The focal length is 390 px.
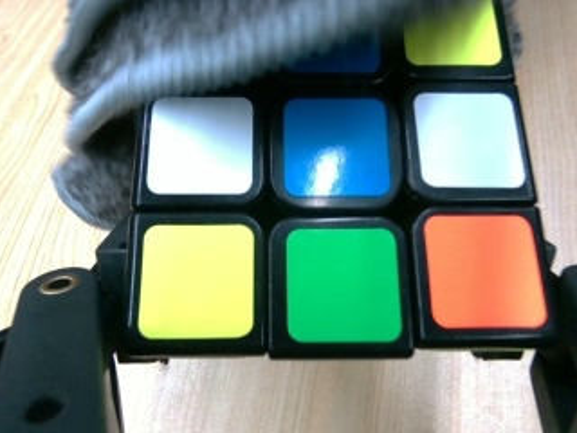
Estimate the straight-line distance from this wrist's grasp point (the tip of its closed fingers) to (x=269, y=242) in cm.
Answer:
4.5

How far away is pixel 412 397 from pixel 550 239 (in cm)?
8.8

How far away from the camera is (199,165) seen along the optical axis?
6.7 centimetres

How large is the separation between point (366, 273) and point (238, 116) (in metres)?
0.04

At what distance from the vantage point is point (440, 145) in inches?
2.64

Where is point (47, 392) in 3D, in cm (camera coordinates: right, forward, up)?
(-2.7, 4.3, -1.9)

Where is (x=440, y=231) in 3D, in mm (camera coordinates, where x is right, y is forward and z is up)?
(25, 63, -2)

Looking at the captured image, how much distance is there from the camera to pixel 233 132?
68 mm

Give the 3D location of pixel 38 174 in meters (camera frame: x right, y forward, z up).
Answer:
(-0.150, 0.231, 0.025)

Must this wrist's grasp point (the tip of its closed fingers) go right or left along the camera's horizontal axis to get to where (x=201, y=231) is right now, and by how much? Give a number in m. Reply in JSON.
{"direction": "left", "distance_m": 0.017}

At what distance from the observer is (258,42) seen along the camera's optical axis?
0.07m

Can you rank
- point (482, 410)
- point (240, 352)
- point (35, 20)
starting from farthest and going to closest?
point (35, 20) → point (482, 410) → point (240, 352)

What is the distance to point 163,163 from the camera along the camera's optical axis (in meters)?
0.07

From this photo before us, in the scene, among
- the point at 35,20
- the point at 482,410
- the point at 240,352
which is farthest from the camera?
the point at 35,20

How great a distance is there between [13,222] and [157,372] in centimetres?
12.8

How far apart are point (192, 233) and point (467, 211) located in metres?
0.04

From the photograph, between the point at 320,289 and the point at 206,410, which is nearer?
the point at 320,289

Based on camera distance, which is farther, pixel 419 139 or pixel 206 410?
pixel 206 410

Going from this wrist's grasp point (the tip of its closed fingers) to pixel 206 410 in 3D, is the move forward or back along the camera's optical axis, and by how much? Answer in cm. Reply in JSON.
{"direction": "forward", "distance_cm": 4.8}

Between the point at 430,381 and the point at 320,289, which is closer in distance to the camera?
the point at 320,289

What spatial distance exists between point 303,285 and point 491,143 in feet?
0.13

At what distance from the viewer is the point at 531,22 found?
22.2 centimetres

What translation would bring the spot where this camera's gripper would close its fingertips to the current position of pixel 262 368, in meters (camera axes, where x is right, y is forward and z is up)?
(-0.013, 0.051, -0.067)

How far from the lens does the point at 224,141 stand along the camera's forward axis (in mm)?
68

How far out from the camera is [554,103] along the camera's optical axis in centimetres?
19.5

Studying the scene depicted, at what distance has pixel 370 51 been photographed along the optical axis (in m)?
0.07
